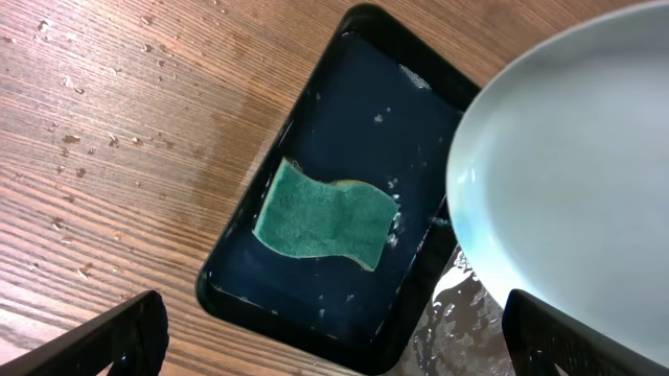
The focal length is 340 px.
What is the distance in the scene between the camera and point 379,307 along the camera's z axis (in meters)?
0.327

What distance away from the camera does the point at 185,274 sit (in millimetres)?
274

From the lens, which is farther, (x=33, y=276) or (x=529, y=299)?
(x=33, y=276)

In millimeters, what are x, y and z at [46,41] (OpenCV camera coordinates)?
(-204, -104, 237)

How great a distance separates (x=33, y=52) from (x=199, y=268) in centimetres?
19.4

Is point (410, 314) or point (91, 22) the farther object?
point (410, 314)

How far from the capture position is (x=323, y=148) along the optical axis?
300 millimetres

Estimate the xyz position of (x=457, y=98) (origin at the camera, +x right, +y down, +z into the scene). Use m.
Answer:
(0.119, -0.089, 0.332)

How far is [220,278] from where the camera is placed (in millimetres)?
281

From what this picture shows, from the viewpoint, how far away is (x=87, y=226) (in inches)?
9.91

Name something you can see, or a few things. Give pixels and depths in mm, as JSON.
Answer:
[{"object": "small black tray", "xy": [361, 125], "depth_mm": 309}]

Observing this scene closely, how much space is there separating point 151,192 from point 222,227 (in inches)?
2.37

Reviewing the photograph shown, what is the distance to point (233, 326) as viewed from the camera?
288 mm

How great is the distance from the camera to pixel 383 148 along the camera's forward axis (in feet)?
1.041

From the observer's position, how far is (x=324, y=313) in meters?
0.311

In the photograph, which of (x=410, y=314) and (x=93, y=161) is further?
(x=410, y=314)

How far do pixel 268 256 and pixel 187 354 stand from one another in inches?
4.05

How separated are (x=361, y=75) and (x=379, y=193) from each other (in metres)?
0.108
